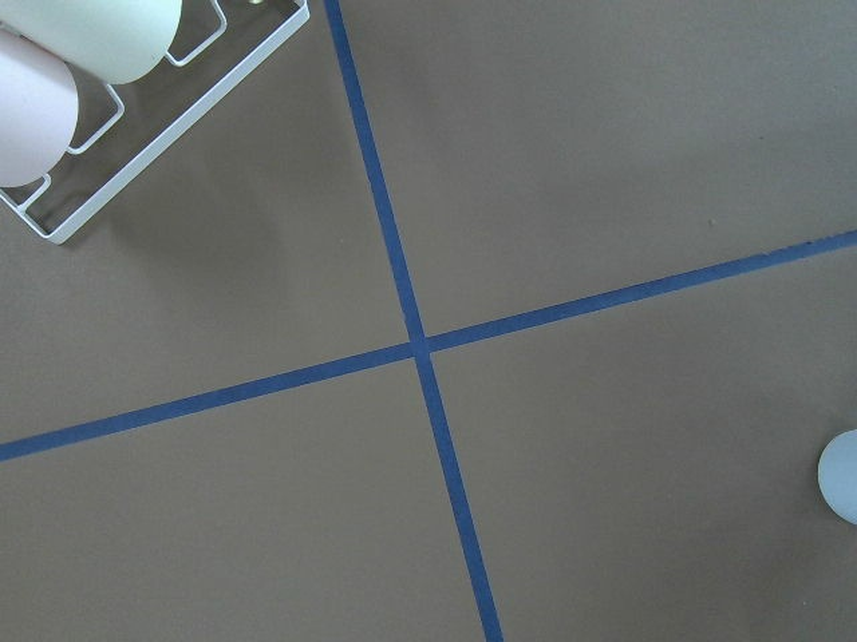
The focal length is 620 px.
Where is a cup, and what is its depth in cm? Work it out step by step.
Position in the image: (36, 83)
Edges: (39, 48), (39, 177)
Apparent size = 177 - 48 = 129 px
Actual size ≈ 6.1 cm
Distance = focal length × actual size / apparent size = 620 × 6.1 / 129 = 29.3 cm
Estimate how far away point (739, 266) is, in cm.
40.5
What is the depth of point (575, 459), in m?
0.384
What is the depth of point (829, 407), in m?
0.394
